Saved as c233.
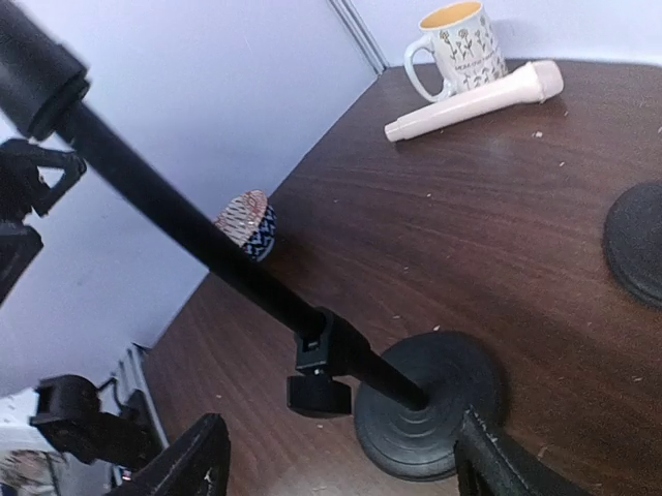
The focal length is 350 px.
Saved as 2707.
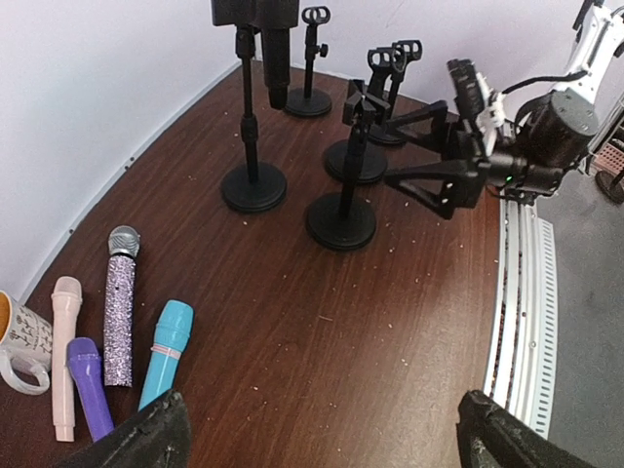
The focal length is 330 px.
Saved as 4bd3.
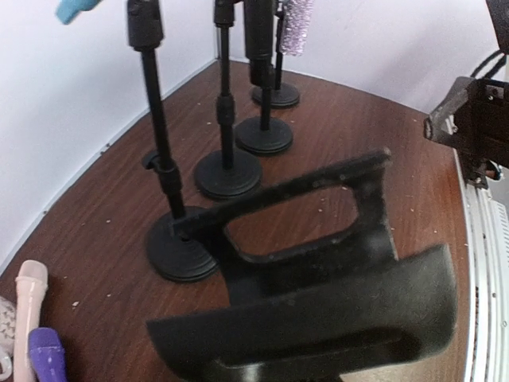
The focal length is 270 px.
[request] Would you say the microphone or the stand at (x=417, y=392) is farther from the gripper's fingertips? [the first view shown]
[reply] The microphone
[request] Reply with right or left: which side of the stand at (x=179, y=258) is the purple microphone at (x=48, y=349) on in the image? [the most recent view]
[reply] Left
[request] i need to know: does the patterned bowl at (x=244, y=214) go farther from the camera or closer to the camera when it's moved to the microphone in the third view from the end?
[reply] Closer
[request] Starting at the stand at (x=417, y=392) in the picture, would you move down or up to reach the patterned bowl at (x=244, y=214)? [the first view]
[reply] Up
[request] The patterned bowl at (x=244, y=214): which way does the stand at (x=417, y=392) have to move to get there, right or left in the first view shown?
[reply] Left
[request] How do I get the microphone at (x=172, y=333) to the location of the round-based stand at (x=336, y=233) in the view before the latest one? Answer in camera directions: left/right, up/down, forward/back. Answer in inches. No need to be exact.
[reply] Right: 8 inches, up: 5 inches, forward: 5 inches
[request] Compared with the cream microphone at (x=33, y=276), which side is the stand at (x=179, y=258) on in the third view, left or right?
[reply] Right
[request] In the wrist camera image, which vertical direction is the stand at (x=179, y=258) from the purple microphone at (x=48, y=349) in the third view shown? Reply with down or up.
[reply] Up
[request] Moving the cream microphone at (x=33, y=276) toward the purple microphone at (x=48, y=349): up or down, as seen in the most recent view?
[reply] Down
